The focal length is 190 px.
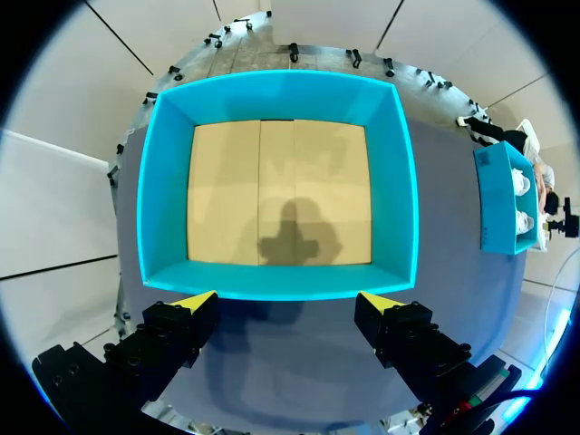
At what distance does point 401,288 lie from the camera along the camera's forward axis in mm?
204

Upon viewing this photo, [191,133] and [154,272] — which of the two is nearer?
[154,272]

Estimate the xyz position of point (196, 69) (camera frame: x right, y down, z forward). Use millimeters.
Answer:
(-773, -1280, 1080)

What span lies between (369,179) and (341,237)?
0.413 ft

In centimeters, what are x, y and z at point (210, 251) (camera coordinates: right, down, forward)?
(-14.8, 5.6, 34.1)

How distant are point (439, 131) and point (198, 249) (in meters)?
0.642

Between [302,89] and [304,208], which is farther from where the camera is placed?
[304,208]

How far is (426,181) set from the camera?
346mm

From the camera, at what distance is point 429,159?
34.6cm

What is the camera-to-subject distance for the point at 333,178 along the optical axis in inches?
13.41

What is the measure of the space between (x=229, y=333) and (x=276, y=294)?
23.7 centimetres

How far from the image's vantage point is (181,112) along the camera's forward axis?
0.275 m

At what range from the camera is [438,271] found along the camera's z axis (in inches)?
13.62

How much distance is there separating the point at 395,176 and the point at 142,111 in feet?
6.518

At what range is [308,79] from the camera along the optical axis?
21.9 centimetres

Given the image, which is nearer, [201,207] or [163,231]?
[163,231]

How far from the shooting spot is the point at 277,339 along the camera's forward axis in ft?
1.129
